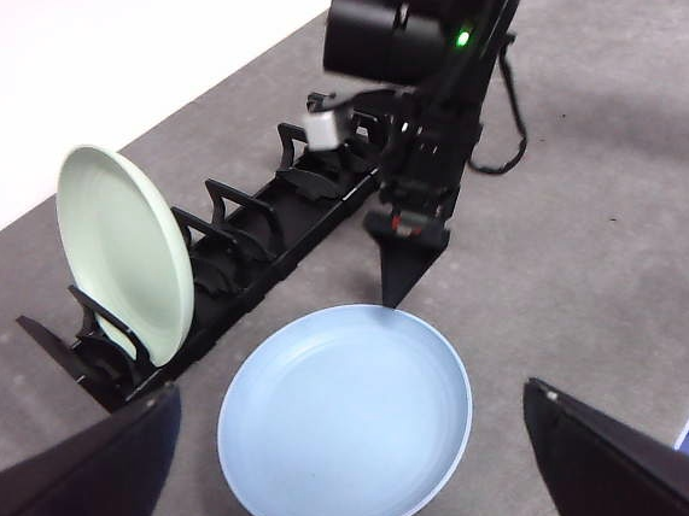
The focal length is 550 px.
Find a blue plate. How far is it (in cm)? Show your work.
Location: (345, 421)
Edges: (253, 514), (435, 332)
Apparent span = sqrt((435 - 253)**2 + (514 - 332)**2) = 257 px
True span ~ 19.6 cm
Distance = focal length * true span / apparent span = 550 * 19.6 / 257 = 41.9 cm
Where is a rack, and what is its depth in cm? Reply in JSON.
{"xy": [249, 248], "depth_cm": 55.4}
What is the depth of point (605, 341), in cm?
44.1
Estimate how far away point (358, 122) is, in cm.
60.4
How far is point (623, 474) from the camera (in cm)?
9.3
